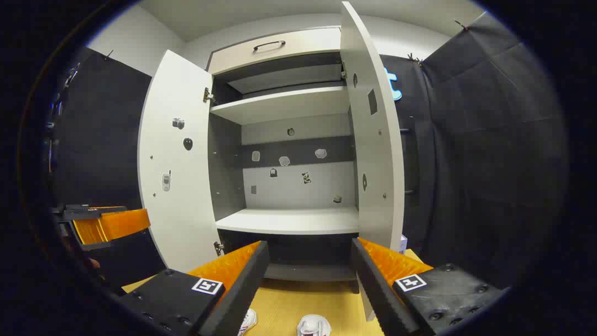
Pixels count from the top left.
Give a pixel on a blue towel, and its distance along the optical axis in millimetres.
can't see any blue towel
